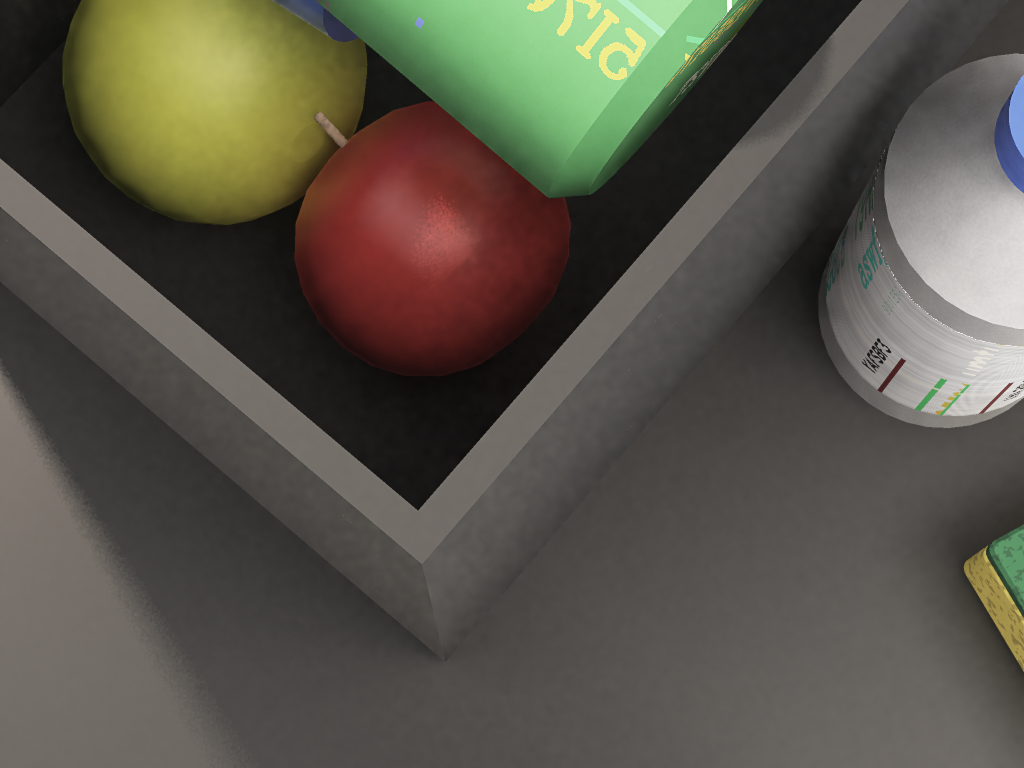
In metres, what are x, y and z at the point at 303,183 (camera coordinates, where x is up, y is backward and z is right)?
(0.051, -0.543, -0.053)

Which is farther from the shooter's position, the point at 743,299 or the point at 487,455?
the point at 743,299

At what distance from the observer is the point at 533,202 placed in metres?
0.512

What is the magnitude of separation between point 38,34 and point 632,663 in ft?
0.763

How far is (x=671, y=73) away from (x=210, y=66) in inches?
5.75

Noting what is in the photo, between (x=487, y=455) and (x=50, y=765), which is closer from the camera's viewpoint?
(x=487, y=455)

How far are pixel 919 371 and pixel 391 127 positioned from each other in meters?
0.143

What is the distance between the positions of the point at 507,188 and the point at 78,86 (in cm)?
11.1

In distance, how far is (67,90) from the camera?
1.746 feet

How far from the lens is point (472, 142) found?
50.9 cm

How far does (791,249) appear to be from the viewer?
1.864 ft

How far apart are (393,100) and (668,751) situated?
19.2cm

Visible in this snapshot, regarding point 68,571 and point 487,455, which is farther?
point 68,571

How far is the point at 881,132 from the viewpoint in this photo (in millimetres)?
553

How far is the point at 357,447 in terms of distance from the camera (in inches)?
22.23

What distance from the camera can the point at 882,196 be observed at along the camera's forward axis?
18.89 inches

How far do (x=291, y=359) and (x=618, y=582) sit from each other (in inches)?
4.16

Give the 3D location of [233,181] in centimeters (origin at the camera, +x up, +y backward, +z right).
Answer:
(5.0, -52.6, -6.9)

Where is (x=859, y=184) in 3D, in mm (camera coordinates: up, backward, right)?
(55, -586, 96)

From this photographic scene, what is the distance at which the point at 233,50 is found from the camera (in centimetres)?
51.0

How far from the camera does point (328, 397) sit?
0.568m
